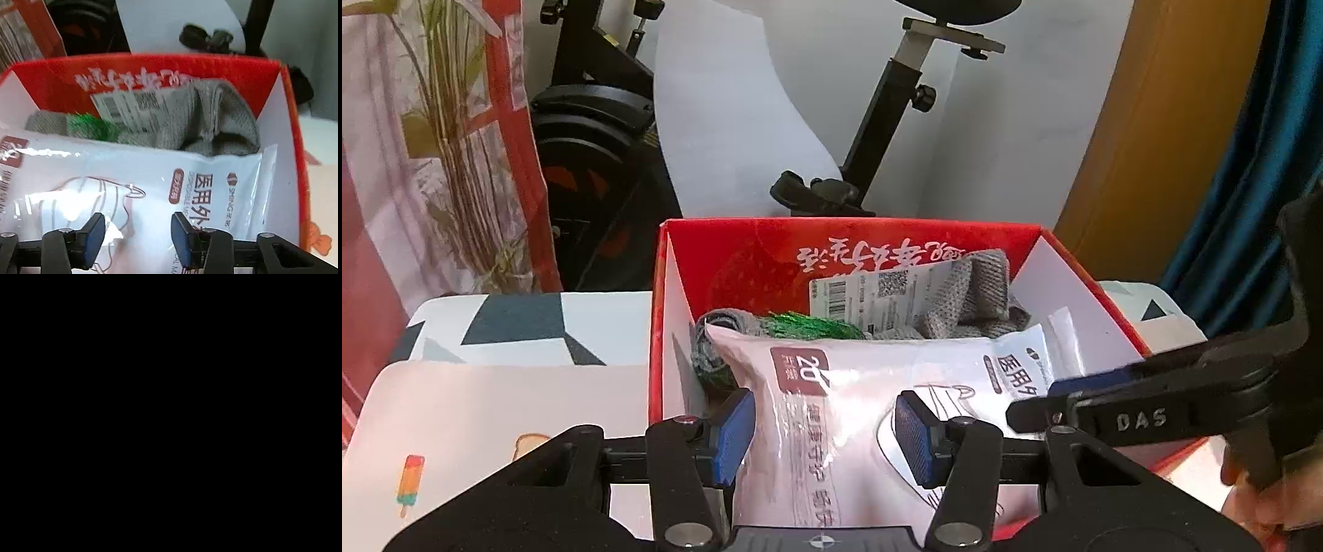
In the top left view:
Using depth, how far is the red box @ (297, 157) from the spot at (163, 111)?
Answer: Somewhere around 16.1cm.
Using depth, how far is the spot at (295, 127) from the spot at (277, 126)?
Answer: Somewhere around 2.9cm.
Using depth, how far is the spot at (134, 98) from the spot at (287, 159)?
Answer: Somewhere around 17.3cm.
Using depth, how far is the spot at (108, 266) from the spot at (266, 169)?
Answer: Somewhere around 14.3cm.
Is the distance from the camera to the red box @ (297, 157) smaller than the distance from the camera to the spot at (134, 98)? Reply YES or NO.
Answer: YES.
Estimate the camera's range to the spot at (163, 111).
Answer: It's about 28.6cm away.
